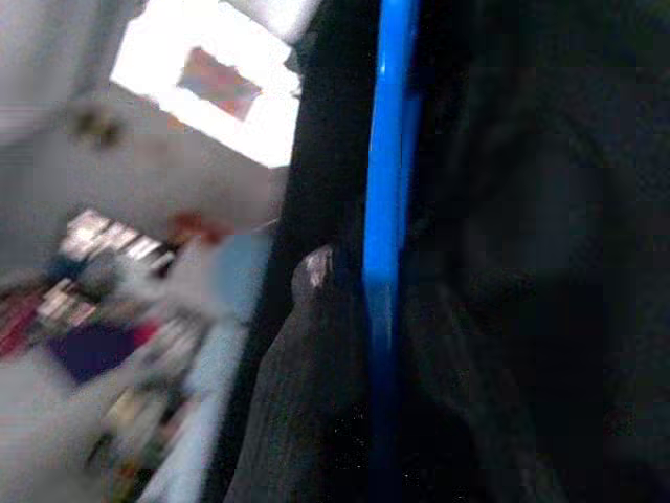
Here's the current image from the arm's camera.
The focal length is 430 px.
Can you tell me which is farther away, the spot at pixel (401, 280) or the spot at pixel (475, 464)? Tell me briefly.
Answer: The spot at pixel (401, 280) is farther.
From the spot at pixel (472, 321), how far is the spot at pixel (518, 416), in cm? Tell me briefly.
Answer: 1.8 cm or so.
Please report the distance between the lens and the spot at pixel (353, 336). Answer in cm. Tell me briefly.
Answer: The spot at pixel (353, 336) sits about 6.7 cm away.
please estimate depth for the spot at pixel (472, 321)
Answer in cm. Tell me briefly.
Answer: Around 7.4 cm.
Please report the distance between the lens and the spot at pixel (518, 416). Answer in cm. Tell me briefly.
Answer: Somewhere near 5.9 cm.
Calculate the distance from the spot at pixel (382, 318) to the spot at pixel (401, 280). Answer in cm. Tell me briefly.
Answer: Best guess: 0.8 cm.
